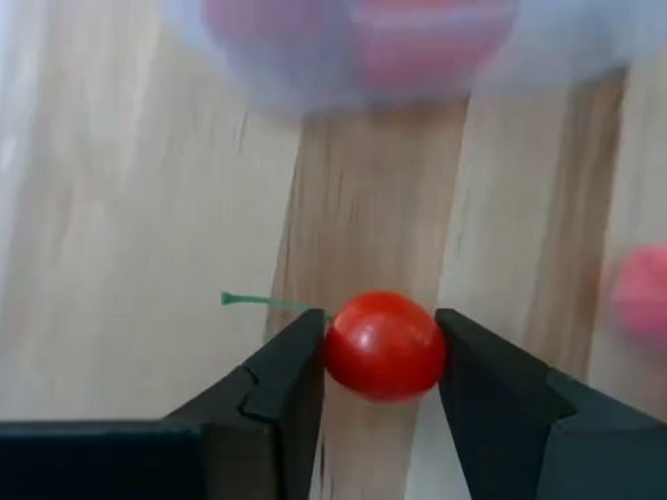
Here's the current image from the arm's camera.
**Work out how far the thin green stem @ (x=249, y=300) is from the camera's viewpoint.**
Maybe 11.8cm.

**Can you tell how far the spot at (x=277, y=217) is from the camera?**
It's roughly 12.0cm from the lens.

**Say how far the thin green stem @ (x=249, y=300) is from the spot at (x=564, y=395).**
approx 7.8cm

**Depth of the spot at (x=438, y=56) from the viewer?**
It's about 12.1cm away.

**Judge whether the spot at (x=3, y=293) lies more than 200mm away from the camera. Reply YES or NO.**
NO

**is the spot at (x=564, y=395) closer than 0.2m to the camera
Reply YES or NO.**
YES

